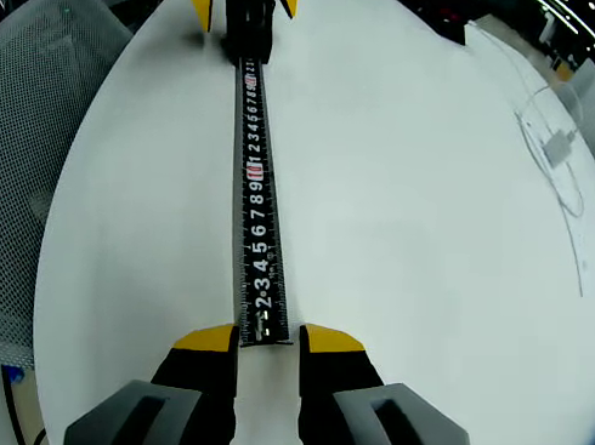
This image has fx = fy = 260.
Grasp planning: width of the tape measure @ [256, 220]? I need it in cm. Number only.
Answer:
2.6
